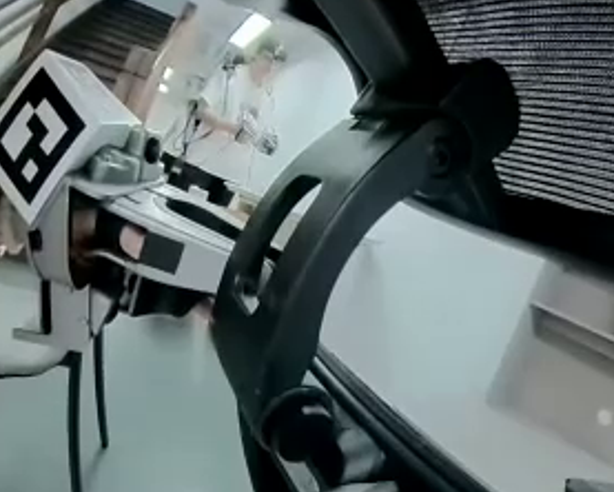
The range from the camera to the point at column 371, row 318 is 150.1 cm.
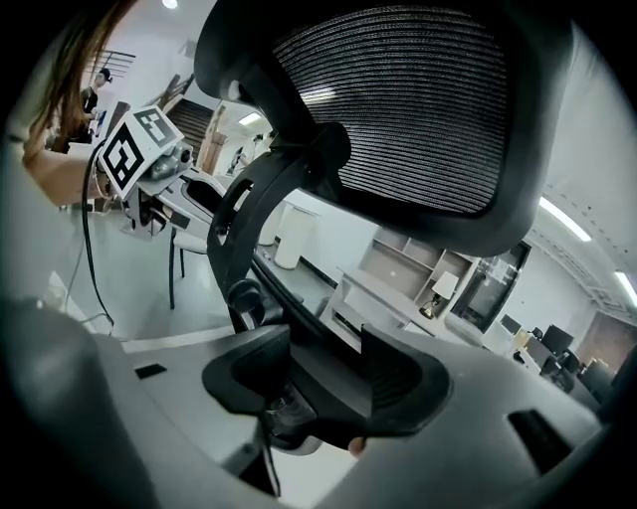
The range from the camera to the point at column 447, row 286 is 91.9 cm.
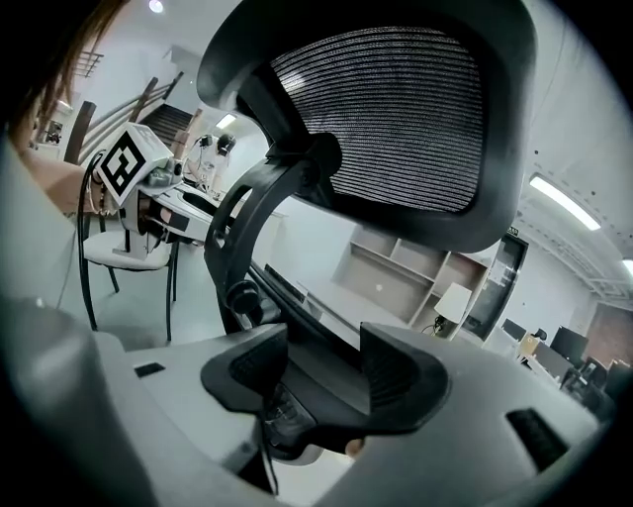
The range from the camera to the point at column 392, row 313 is 95.8 cm.
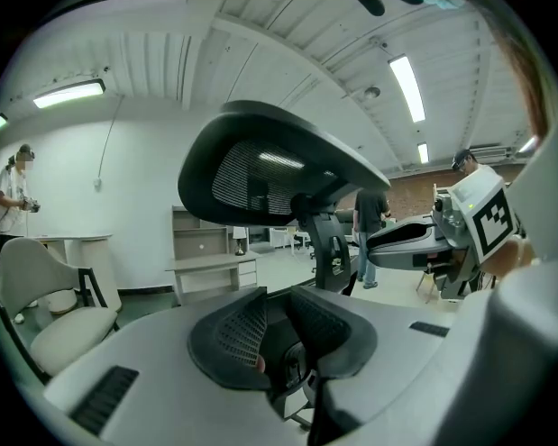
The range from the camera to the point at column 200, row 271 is 115.8 cm.
